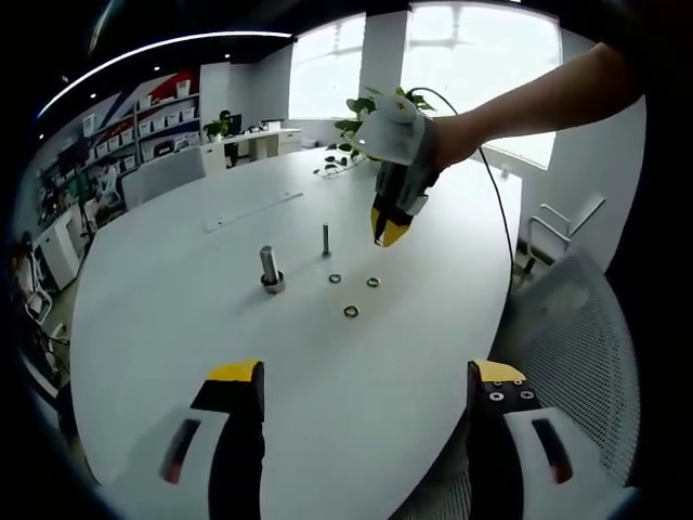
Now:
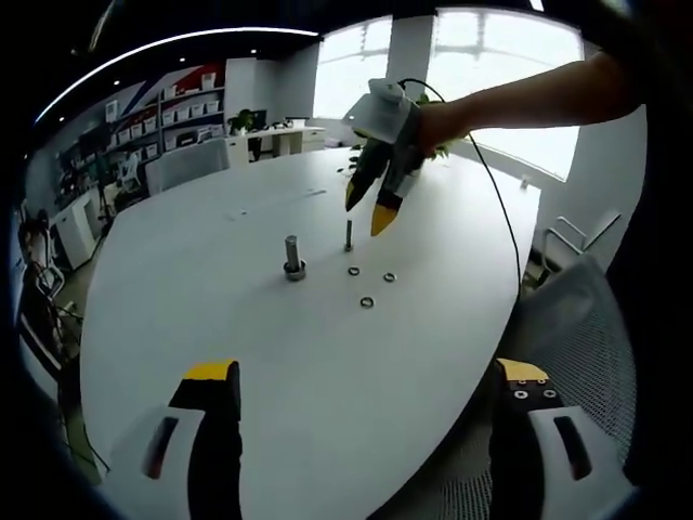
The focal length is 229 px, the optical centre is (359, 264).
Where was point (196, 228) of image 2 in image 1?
[174, 242]
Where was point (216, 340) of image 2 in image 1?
[199, 361]
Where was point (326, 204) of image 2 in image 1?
[303, 208]
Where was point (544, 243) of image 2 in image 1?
[528, 232]
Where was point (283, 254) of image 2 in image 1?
[261, 265]
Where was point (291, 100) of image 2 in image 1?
[266, 103]
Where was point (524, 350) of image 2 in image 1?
[517, 348]
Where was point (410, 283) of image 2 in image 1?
[395, 286]
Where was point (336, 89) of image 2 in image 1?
[310, 89]
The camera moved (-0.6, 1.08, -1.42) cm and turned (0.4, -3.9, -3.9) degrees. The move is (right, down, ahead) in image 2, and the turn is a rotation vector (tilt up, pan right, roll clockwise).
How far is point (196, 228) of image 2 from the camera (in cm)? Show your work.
Match in image 1: (174, 242)
Lens distortion: too large to triangulate
Depth by eye ~ 45.4 cm
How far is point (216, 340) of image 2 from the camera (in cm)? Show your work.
Match in image 1: (199, 361)
Lens distortion: too large to triangulate
Depth by eye ~ 23.8 cm
